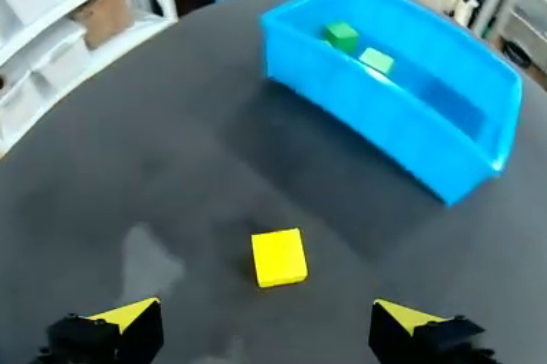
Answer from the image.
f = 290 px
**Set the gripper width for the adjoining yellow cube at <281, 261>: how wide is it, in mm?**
30

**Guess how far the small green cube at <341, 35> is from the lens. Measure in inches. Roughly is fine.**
10

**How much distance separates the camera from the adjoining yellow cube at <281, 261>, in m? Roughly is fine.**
0.17

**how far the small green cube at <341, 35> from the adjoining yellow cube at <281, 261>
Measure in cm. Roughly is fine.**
24

